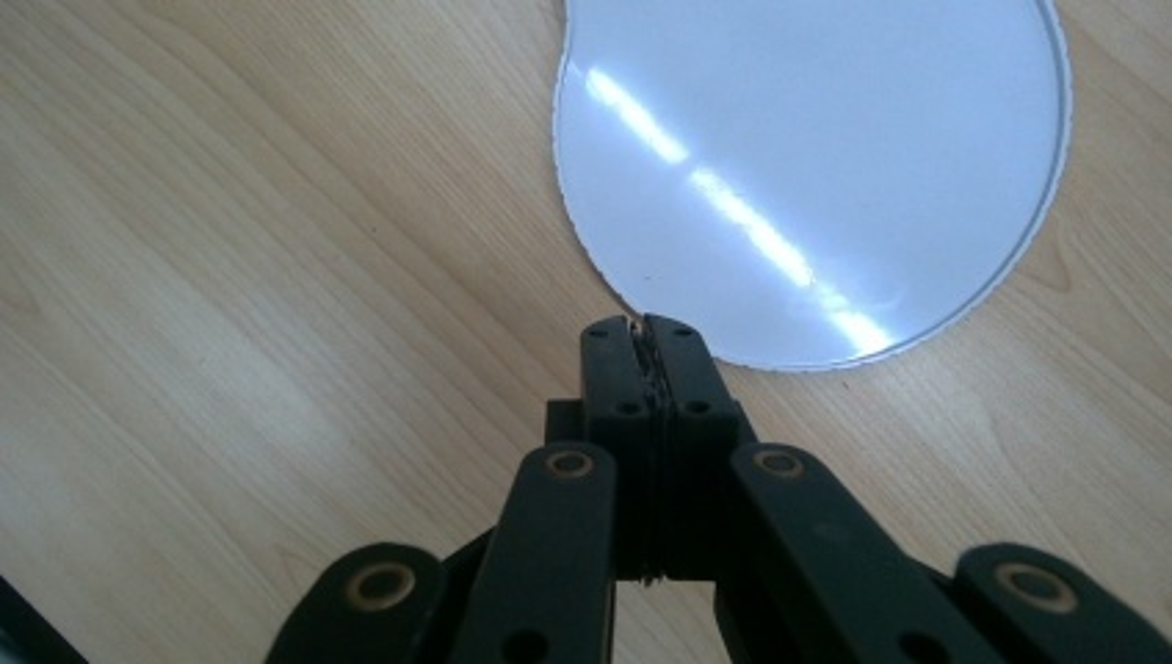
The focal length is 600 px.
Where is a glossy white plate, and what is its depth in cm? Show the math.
Position in the image: (811, 145)
Edges: (562, 185), (1057, 185)
Size in the image = 1057 - 562 = 495 px
Actual size ≈ 16.5 cm
Depth = focal length × actual size / size in the image = 600 × 16.5 / 495 = 20.0 cm
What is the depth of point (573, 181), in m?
0.211
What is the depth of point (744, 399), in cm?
22.2
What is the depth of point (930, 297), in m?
0.203
